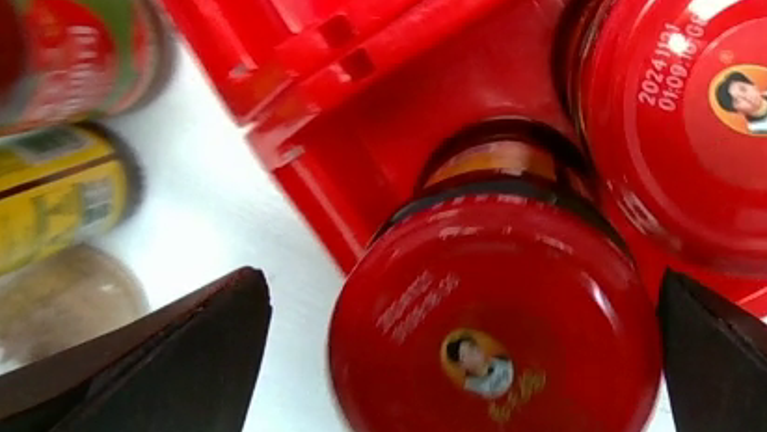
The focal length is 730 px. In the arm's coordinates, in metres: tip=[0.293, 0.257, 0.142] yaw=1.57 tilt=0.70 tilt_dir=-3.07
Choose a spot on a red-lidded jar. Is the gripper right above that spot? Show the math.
Red-lidded jar: at (497, 341)
Spot straight below the gripper: (461, 289)
Error right in the image: about 0.009 m
Error up in the image: about -0.006 m
Image right, in the arm's axes = (cos(yaw), sin(yaw)) = (cos(1.57), sin(1.57)) = (0.001, 1.000)
Image up, in the arm's axes = (-sin(yaw), cos(yaw)) = (-1.000, 0.001)
Move = error right * image right + error up * image up = 0.009 * (0.001, 1.000) + (-0.006) * (-1.000, 0.001) = (0.006, 0.009) m
New position = tip + move = (0.293, 0.257) + (0.006, 0.009) = (0.299, 0.266) m
Distance to move = sqrt(0.006^2 + 0.009^2) = 0.011 m
Lined up (within 0.02 m)? 0.011 < 0.02, so yes
